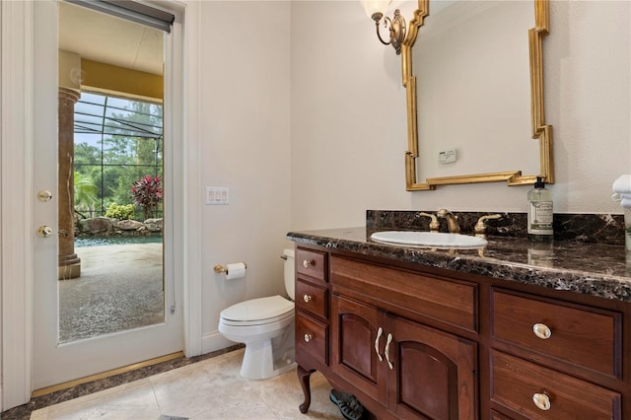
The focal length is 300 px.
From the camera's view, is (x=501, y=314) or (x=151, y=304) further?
(x=151, y=304)

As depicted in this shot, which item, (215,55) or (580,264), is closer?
(580,264)

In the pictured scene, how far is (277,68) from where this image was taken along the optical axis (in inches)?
98.2

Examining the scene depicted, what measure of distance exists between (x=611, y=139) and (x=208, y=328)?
233 cm

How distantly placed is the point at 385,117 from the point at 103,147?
1.76m

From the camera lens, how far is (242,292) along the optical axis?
229 cm

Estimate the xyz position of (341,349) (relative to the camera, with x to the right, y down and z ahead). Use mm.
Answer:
(107, 571, 1243)

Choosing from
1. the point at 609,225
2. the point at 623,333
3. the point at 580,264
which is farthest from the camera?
the point at 609,225

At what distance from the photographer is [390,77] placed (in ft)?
5.63

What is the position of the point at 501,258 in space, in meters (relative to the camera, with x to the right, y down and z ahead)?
(0.47, 0.12, 0.76)

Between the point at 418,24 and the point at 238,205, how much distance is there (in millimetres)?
1609

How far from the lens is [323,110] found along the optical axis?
220 cm

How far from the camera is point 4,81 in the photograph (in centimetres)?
154

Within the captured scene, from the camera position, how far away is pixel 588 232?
40.7 inches

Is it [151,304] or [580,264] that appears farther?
[151,304]

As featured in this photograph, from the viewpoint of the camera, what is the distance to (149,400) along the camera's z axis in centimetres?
160

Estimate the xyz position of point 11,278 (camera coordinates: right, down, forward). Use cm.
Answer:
(-155, 35, 155)

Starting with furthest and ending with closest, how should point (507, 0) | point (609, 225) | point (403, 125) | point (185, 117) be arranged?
point (185, 117)
point (403, 125)
point (507, 0)
point (609, 225)

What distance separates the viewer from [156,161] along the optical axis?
6.82 feet

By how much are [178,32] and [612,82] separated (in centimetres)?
237

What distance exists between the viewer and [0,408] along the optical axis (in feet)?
4.93

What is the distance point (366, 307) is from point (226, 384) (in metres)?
1.14

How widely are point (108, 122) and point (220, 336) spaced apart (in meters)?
1.62
